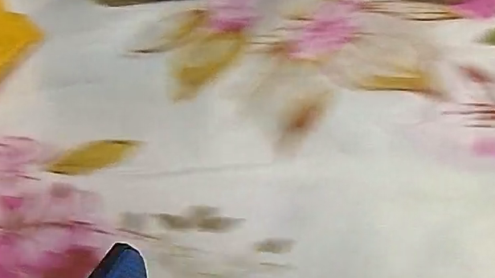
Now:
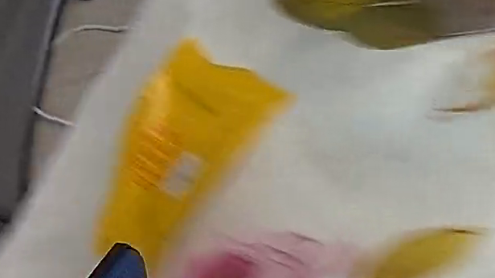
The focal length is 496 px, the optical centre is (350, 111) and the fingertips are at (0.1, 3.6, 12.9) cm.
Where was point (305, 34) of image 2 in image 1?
out of view
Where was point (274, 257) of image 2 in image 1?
[4, 150]
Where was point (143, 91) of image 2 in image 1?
out of view
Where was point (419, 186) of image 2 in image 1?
[104, 106]
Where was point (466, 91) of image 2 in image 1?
[152, 39]
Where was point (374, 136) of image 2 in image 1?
[85, 68]
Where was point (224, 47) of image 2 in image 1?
[18, 0]
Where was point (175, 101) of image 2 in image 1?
out of view
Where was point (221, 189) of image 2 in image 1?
out of view
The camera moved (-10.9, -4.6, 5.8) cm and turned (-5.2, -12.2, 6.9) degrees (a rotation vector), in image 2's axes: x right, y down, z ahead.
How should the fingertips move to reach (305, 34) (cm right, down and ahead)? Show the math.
In image 1: out of view, so can't triangulate
Estimated depth ≈ 25.1 cm
Right of the camera = (x - centre x) · depth / focal length = (305 - 350) · 25.1 / 496 = -2.3 cm
Down from the camera = (y - centre y) · depth / focal length = (34 - 111) · 25.1 / 496 = -3.9 cm
From the fingertips = (right, down, depth) - fingertips = (-2.3, -3.9, 25.1) - (0.1, 3.6, 12.9) = (-2.4, -7.5, 12.2) cm
Between the fingers? no
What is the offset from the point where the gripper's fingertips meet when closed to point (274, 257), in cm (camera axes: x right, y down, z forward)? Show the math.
In image 1: (4, 150)
Lens distortion: too large to triangulate
Estimated depth ≈ 21.1 cm
Right of the camera ≈ -3.4 cm
Down from the camera ≈ 6.5 cm
From the fingertips = (right, down, depth) - fingertips = (-3.4, 6.5, 21.1) - (0.1, 3.6, 12.9) = (-3.5, 2.9, 8.2) cm
Between the fingers? no
